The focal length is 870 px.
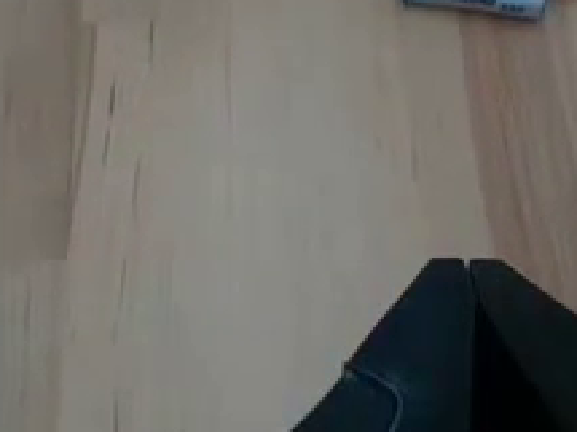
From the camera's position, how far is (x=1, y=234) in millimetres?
234

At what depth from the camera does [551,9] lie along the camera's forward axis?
259 mm

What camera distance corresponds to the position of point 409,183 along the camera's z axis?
0.238m

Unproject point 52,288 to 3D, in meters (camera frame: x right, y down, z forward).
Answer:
(-0.059, 0.018, 0.228)

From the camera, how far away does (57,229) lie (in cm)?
23.4

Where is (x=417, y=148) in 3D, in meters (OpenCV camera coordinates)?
(0.036, -0.019, 0.242)

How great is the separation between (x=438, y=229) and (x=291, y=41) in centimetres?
7.1

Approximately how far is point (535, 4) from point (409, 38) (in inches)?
1.54

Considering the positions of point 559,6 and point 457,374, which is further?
point 559,6

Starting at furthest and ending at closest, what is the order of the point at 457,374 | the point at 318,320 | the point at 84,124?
the point at 84,124
the point at 318,320
the point at 457,374

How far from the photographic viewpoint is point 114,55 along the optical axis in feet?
0.834

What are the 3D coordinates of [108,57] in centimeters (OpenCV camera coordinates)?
(-5.1, -4.6, 25.4)

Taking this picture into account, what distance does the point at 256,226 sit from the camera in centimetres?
23.4

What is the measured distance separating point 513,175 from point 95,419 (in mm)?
125

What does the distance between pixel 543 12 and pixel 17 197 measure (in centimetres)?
15.9

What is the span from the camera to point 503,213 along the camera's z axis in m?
0.234

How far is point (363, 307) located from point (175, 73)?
86 mm

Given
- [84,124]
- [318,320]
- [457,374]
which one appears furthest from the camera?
[84,124]

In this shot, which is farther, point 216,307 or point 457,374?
point 216,307

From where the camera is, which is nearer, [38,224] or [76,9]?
[38,224]

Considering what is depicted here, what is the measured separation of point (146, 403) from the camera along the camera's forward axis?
0.217 meters

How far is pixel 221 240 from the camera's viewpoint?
0.233 meters

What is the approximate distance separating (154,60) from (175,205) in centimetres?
4.6
